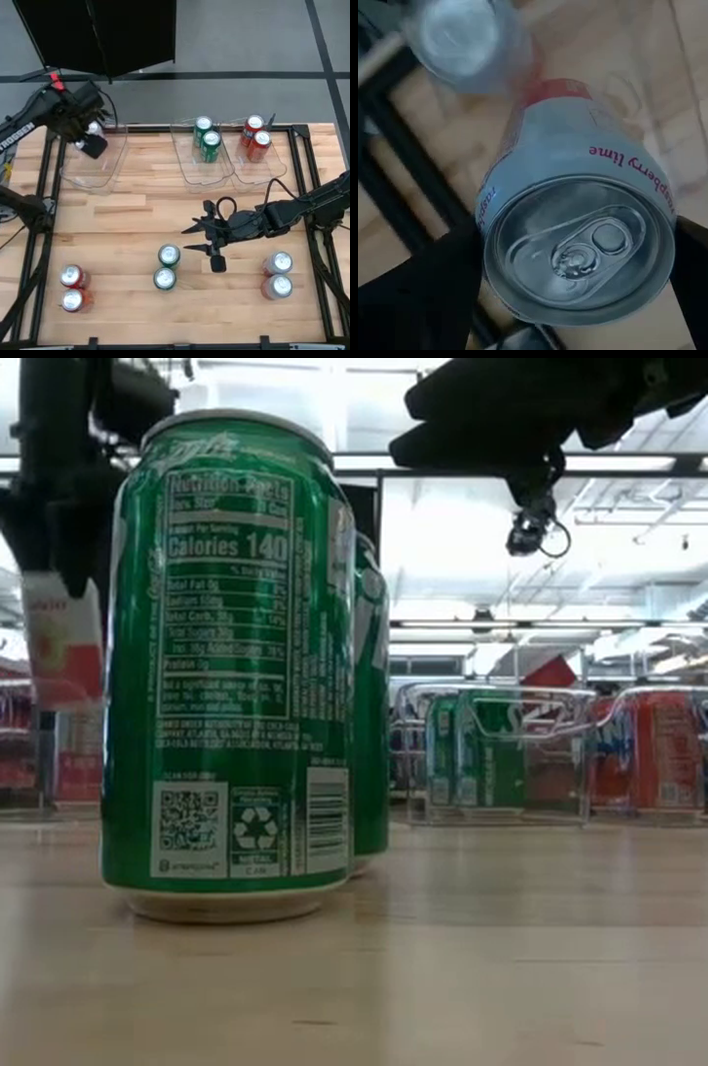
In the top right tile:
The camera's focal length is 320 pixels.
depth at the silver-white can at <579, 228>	8.4 centimetres
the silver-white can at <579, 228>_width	5.9 centimetres
